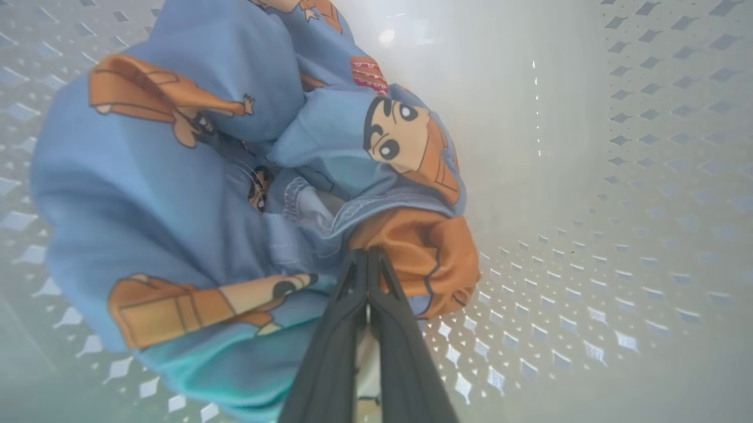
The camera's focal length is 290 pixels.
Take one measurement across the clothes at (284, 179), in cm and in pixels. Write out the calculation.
Real span ≈ 13.5 cm
Edges: (99, 335), (397, 84)
Span in the image = sqrt((397 - 99)^2 + (335 - 84)^2) = 390 px
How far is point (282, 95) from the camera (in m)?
0.11
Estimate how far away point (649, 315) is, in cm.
9.9
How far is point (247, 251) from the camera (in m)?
0.09
